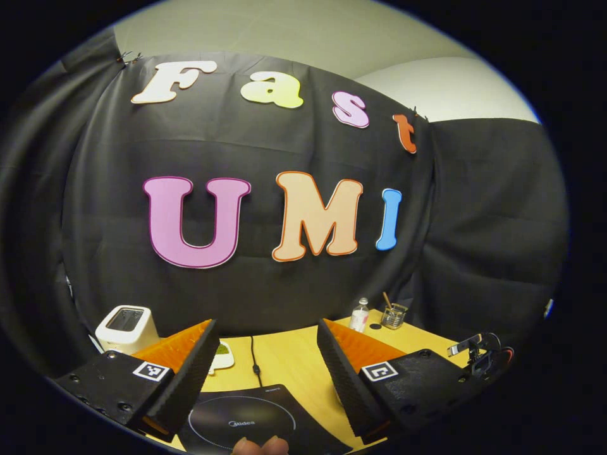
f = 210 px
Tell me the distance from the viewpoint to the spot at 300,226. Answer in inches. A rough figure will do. 24 in
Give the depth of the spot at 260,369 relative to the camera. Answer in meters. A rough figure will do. 0.40 m
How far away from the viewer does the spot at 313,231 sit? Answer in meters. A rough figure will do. 0.62 m
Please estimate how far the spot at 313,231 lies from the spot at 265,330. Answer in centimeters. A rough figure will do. 42 cm
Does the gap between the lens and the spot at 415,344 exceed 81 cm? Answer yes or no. no
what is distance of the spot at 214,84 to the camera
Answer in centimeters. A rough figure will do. 47 cm
